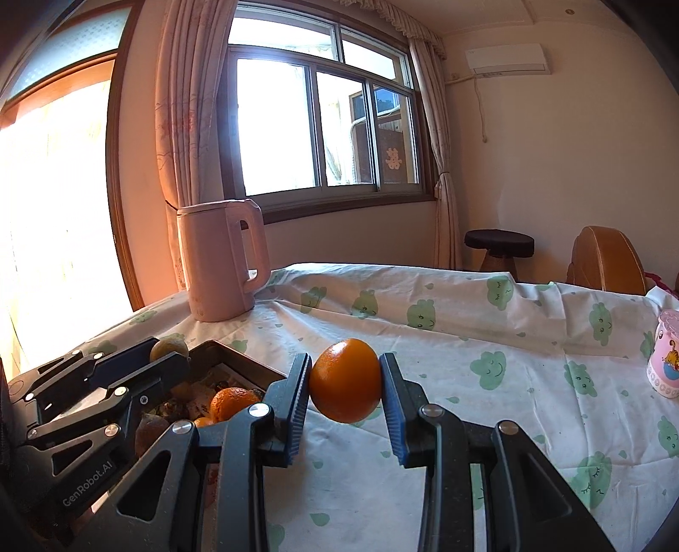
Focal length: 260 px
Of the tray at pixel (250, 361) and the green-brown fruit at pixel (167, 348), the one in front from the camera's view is the green-brown fruit.
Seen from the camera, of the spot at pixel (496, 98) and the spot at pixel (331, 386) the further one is the spot at pixel (496, 98).
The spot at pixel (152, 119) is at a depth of twenty-seven inches.
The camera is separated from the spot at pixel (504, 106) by sixty-one inches.
